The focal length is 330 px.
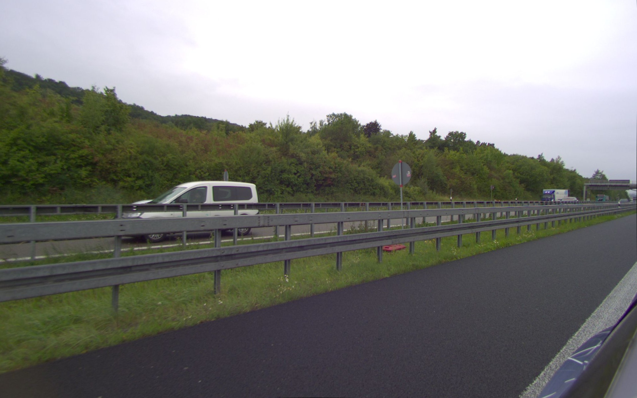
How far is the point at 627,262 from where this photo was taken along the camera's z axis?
759cm

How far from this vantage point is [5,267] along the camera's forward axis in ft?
18.2

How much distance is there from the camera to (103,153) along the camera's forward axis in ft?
62.0

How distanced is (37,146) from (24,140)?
0.63m

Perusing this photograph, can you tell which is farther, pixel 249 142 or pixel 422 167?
pixel 422 167

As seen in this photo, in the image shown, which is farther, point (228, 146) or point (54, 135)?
point (228, 146)

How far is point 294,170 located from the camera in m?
26.5

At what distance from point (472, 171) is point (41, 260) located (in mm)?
81043

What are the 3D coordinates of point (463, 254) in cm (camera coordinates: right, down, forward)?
(387, 148, 851)

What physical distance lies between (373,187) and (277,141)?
1131 centimetres

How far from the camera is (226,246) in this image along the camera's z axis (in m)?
8.25

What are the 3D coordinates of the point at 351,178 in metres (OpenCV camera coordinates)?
(3.58, -1.57, 31.51)

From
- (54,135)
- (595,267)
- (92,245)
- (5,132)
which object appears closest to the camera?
(92,245)

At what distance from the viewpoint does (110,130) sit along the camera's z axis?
764 inches

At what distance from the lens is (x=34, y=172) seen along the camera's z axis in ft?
53.6

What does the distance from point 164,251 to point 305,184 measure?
20.5m

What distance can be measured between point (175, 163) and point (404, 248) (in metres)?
16.7

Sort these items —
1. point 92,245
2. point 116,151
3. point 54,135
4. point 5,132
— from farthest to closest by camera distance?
point 116,151, point 54,135, point 5,132, point 92,245

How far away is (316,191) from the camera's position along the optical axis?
29.1 metres

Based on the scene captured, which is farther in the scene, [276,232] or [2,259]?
[276,232]

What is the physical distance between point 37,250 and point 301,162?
2261 centimetres

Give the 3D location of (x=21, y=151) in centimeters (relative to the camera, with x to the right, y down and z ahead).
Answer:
(-1416, -204, 1590)

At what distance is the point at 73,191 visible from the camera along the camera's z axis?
17.5 m
